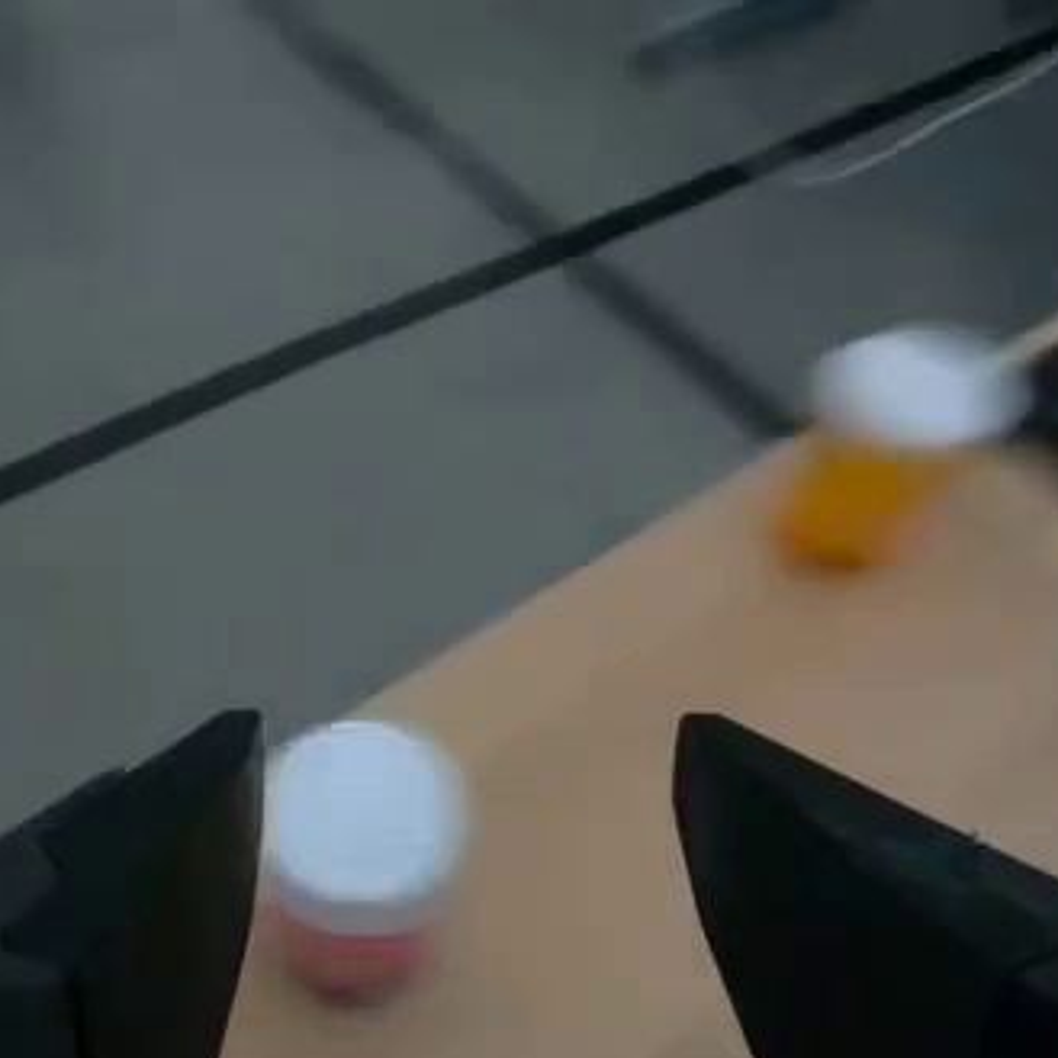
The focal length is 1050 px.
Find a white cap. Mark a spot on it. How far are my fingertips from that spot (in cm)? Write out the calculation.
Where the fingertips would meet: at (486, 771), depth ≈ 11.0 cm
White cap: at (364, 840), depth ≈ 19.3 cm
Ahead = object depth - fingertip depth = 19.3 - 11.0 = 8.3 cm
Right of the fingertips ≈ -1.5 cm
Down from the fingertips ≈ 2.7 cm
Distance = √(ahead² + right² + down²) = √(8.3² + (-1.5)² + 2.7²) = 8.9 cm
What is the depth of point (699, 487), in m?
1.669
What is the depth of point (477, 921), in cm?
26.0
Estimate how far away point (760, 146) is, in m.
2.230
